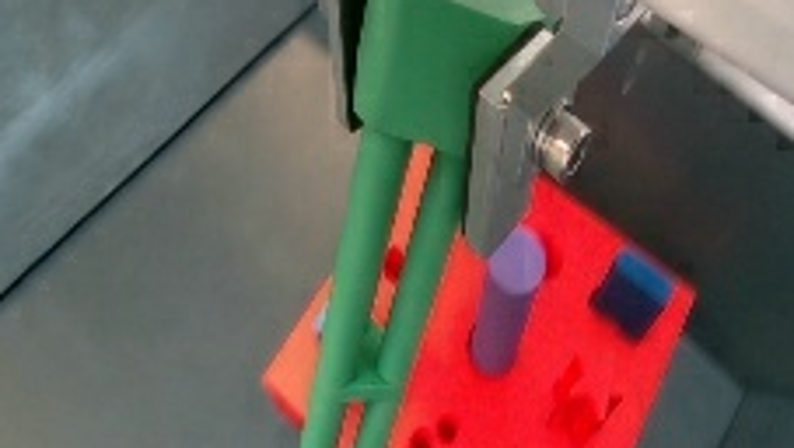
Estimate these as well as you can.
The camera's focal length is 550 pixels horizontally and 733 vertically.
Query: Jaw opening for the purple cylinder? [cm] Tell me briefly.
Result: 2.7 cm or so.
